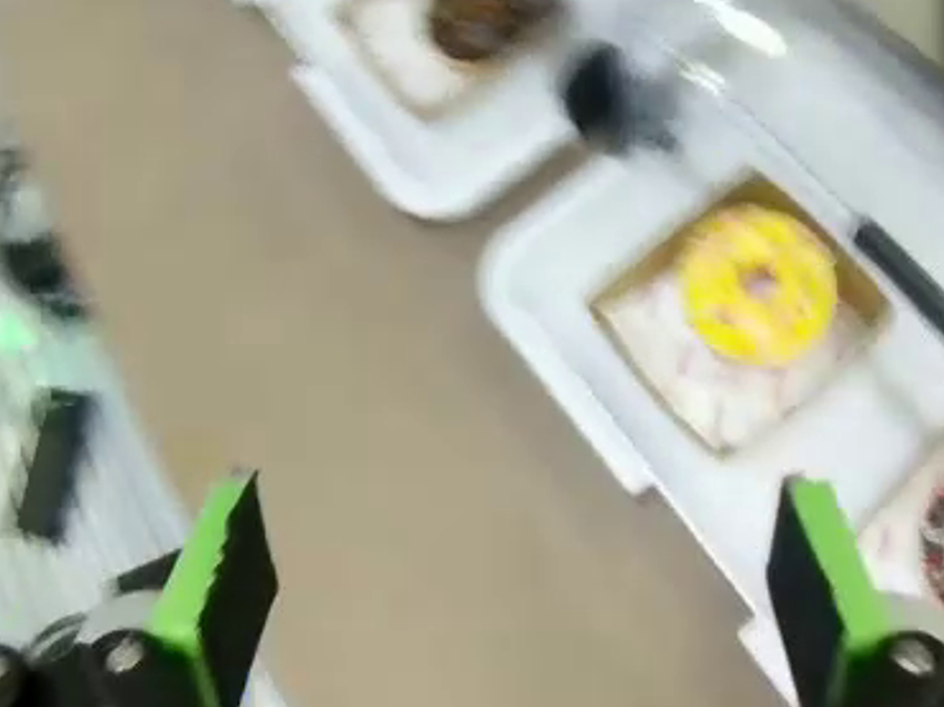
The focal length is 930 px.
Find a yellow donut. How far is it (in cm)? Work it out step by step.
Pixel: (756, 271)
Edge pixels: (682, 285), (835, 285)
Apparent size = 835 − 682 = 153 px
Physical size ≈ 9.4 cm
Depth = focal length × physical size / apparent size = 930 × 9.4 / 153 = 57.1 cm
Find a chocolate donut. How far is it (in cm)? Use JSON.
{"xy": [488, 3], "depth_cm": 67.4}
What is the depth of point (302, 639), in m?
0.547
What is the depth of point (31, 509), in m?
0.775
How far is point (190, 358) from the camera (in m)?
0.648
